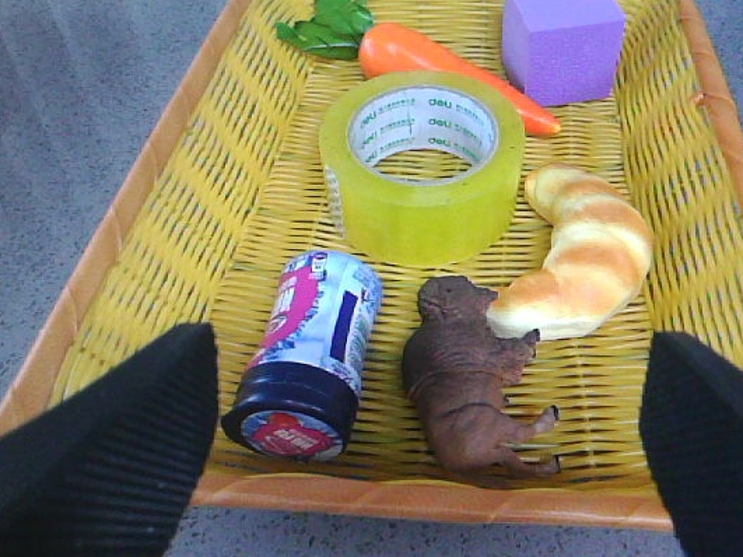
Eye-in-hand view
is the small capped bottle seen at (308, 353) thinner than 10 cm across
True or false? True
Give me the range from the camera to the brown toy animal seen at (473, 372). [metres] The brown toy animal seen at (473, 372) sits about 0.289 m away.
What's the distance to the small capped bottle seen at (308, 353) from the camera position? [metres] Approximately 0.268 m.
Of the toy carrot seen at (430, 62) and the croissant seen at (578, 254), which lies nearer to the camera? The croissant, it seems.
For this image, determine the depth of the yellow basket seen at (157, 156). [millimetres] Approximately 323 mm.
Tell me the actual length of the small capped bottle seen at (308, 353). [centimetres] About 8.7 cm.
